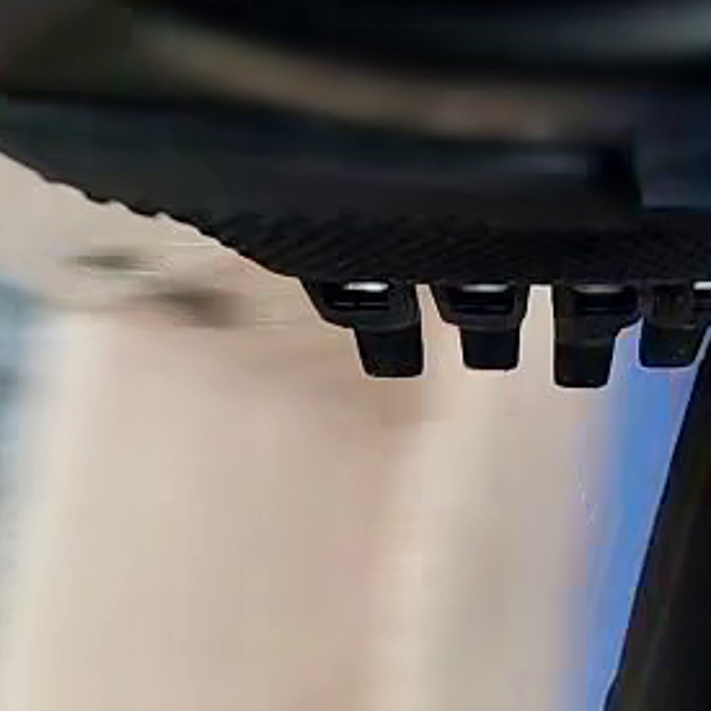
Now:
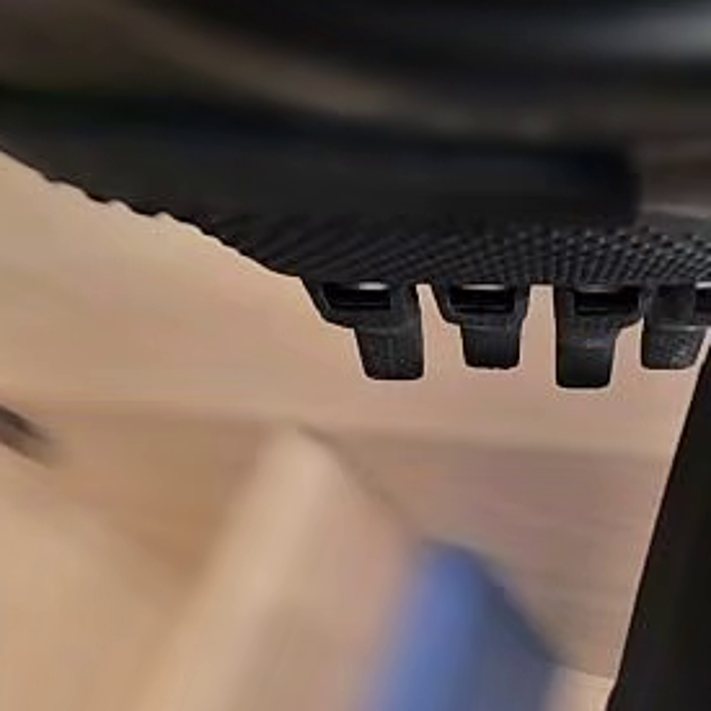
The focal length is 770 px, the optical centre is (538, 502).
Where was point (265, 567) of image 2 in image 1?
hidden
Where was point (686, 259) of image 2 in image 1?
on the gripper
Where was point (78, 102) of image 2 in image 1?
on the gripper
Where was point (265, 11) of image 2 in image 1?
on the gripper
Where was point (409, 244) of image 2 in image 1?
on the gripper
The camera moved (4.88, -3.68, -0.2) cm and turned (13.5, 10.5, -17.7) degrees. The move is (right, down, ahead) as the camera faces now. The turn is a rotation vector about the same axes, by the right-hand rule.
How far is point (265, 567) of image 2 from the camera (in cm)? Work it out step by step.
Same point in image 1: hidden, so can't triangulate
Estimated depth ≈ 37.2 cm
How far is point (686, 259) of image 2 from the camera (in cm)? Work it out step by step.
Same point in image 1: it moves with the camera, so can't triangulate
Estimated depth ≈ 7.5 cm
